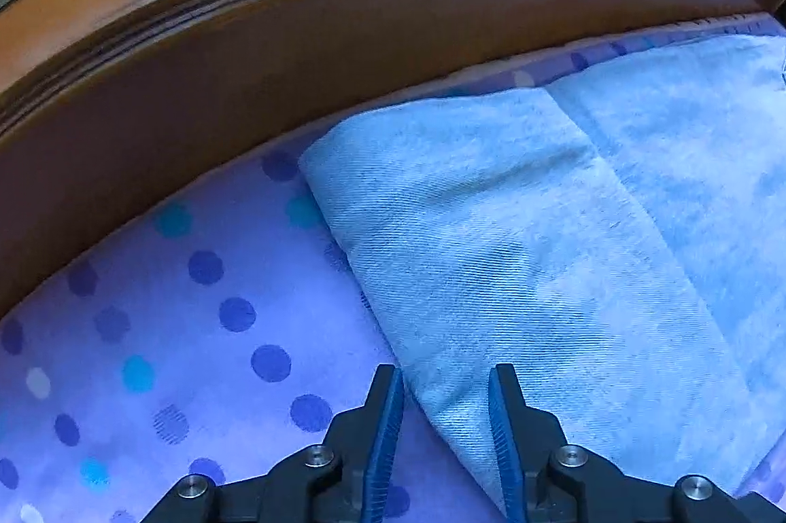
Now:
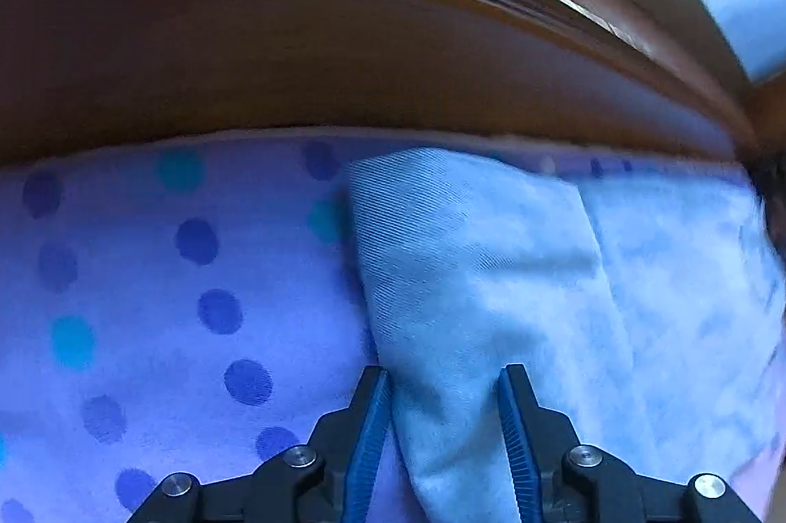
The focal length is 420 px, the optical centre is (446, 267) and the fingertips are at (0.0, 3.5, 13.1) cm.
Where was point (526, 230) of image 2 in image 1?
[481, 150]
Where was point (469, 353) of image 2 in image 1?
[439, 283]
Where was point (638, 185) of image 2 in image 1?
[634, 63]
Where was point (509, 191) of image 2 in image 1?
[453, 120]
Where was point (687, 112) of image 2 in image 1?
out of view
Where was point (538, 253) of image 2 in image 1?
[503, 166]
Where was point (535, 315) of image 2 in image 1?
[516, 226]
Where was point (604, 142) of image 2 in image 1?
[588, 35]
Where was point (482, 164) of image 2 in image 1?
[413, 107]
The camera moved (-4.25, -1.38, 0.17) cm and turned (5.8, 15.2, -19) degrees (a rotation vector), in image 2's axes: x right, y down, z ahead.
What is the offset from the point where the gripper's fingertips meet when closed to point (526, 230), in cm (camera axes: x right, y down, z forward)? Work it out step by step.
Match in image 1: (481, 150)
Lens distortion: small
Corrected for the turn = (481, 150) rotated by (-5.8, -15.2, 19) degrees = (400, 193)
Shift in x = 400 - 526 = -126 px
Pixels from centre = 400 - 446 = -46 px
Depth = (focal length × move right - pixels from centre × move ahead) / shift = (420 × (-4.25) - (-46) × 0.17) / (-126) = (-1785 - (-7.82)) / (-126) = -1777.18 / (-126) = 14.1 cm
Right of the camera = (x - centre x) × depth / focal length = (526 - 446) × 14.1 / 420 = 2.7 cm
Down from the camera = (y - centre y) × depth / focal length = (230 - 267) × 14.1 / 420 = -1.2 cm
From the fingertips = (right, down, depth) - fingertips = (2.7, -1.2, 14.1) - (0.0, 3.5, 13.1) = (2.7, -4.7, 1.0) cm
Would closing now pinch that exact spot? no
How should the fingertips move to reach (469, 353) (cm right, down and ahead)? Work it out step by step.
Match in image 1: (439, 283)
Lens distortion: small
Corrected for the turn = (439, 283) rotated by (-5.8, -15.2, 19) degrees = (313, 305)
Shift in x = 313 - 469 = -156 px
Pixels from centre = 313 - 446 = -133 px
Depth = (focal length × move right - pixels from centre × move ahead) / shift = (420 × (-4.25) - (-133) × 0.17) / (-156) = (-1785 - (-22.61)) / (-156) = -1762.39 / (-156) = 11.3 cm
Right of the camera = (x - centre x) × depth / focal length = (469 - 446) × 11.3 / 420 = 0.6 cm
Down from the camera = (y - centre y) × depth / focal length = (353 - 267) × 11.3 / 420 = 2.3 cm
From the fingertips = (right, down, depth) - fingertips = (0.6, 2.3, 11.3) - (0.0, 3.5, 13.1) = (0.6, -1.2, -1.8) cm
Would closing now pinch that exact spot? maybe
